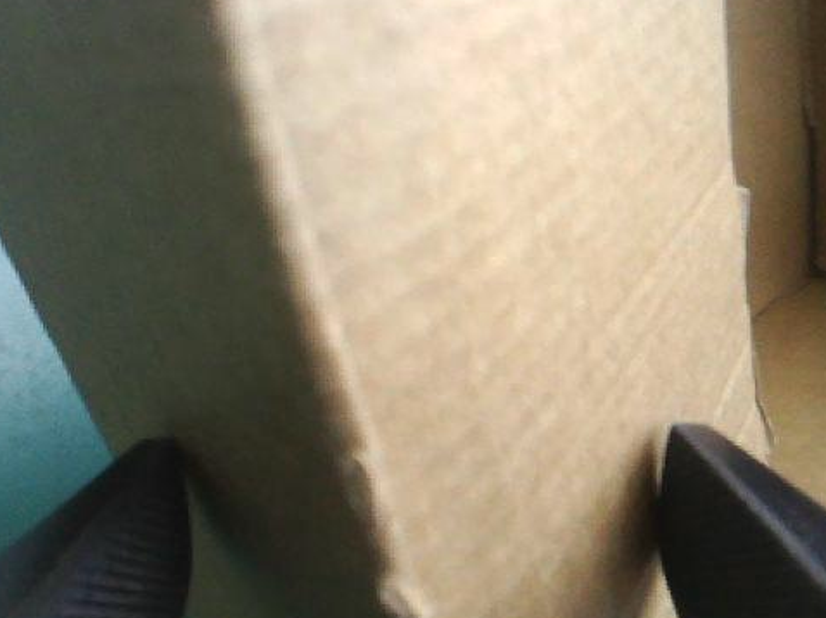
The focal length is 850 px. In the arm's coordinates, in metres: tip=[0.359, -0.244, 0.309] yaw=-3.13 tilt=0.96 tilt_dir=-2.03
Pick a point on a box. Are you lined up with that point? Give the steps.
Box: at (356, 187)
Going straight down, the gripper lands at: (428, 493)
Error right in the picture ~ -0.036 m
Error up in the picture ~ 0.015 m
Picture right, in the arm's axes = (cos(yaw), sin(yaw)) = (cos(-3.13), sin(-3.13)) = (-1.000, -0.012)
Picture up, in the arm's axes = (-sin(yaw), cos(yaw)) = (0.012, -1.000)
Move = error right * picture right + error up * picture up = -0.036 * (-1.000, -0.012) + 0.015 * (0.012, -1.000) = (0.036, -0.015) m
New position = tip + move = (0.359, -0.244) + (0.036, -0.015) = (0.395, -0.259) m
Distance to move = sqrt(0.036**2 + (-0.015)**2) = 0.039 m
Lined up (within 0.02 m)? 0.039 >= 0.02, so no
